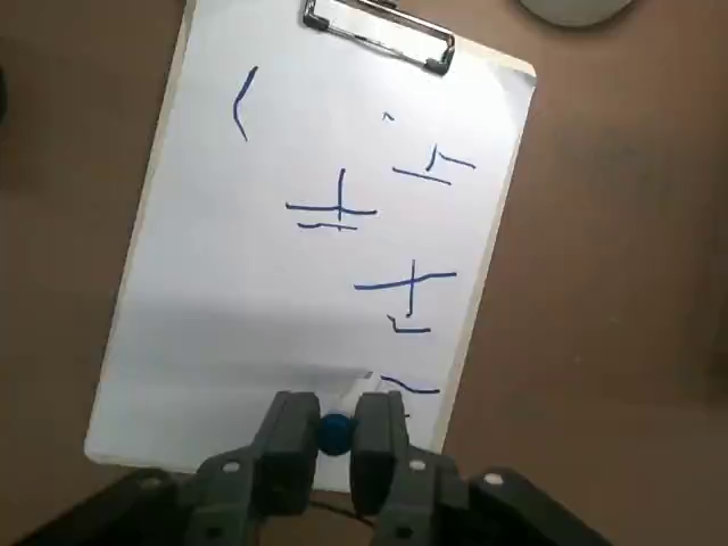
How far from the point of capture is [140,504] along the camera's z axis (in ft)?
0.283

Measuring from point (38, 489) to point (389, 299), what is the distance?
23.5 centimetres

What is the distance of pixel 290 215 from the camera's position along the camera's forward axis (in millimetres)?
269

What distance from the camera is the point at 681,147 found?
1.069ft

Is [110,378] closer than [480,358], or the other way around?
[110,378]

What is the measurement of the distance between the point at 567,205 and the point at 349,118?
0.164 m

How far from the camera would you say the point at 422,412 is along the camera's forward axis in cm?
29.8

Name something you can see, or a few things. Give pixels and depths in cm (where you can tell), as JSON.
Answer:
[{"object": "paper", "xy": [283, 262], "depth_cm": 27.1}, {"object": "blue pen", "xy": [334, 433]}]

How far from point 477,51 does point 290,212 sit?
0.161 m

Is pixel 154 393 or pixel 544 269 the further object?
pixel 544 269

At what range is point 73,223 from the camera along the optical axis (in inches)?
9.70

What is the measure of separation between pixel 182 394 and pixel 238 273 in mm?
81

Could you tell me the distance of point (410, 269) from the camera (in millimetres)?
288

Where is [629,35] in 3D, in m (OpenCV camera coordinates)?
(0.186, -0.172, 0.310)

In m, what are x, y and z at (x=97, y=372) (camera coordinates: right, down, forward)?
(-0.158, 0.055, 0.255)

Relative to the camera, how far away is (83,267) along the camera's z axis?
0.249 meters

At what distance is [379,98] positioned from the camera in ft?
0.899
